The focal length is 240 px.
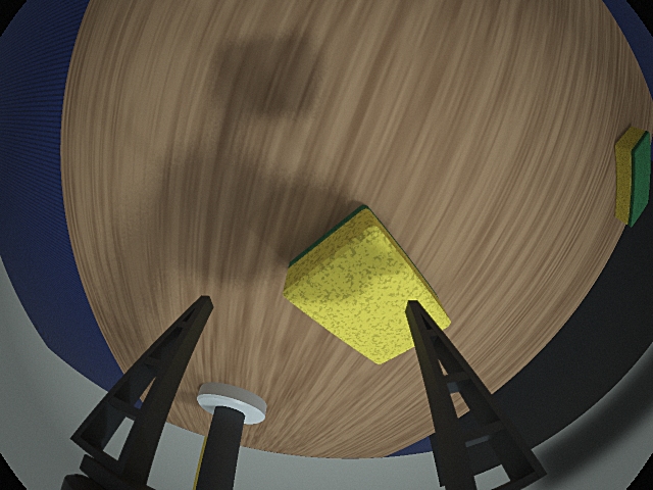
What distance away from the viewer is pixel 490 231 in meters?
0.139

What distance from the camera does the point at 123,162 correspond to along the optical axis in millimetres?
112

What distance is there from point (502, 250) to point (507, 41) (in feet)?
0.479

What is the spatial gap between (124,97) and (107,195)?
0.236ft

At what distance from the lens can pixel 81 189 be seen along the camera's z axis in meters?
0.117

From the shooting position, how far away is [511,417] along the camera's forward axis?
1.096ft

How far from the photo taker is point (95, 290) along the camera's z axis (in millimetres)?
167

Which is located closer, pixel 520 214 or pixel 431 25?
pixel 431 25

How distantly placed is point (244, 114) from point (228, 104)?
0.011 m

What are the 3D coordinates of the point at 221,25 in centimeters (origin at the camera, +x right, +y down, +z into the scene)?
(-5.5, -11.5, 8.0)

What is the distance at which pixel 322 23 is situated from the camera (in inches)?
3.28

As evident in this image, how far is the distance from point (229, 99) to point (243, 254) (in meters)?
0.092

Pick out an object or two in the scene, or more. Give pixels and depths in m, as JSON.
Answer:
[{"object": "sponge", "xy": [361, 287], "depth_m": 0.119}]

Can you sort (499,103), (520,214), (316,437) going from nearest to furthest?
(499,103), (520,214), (316,437)

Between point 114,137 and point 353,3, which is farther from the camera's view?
point 114,137

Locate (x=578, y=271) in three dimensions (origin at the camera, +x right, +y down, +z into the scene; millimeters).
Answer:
(280, 29, 161)

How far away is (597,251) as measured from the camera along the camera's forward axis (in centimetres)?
15.0

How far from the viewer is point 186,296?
164 mm
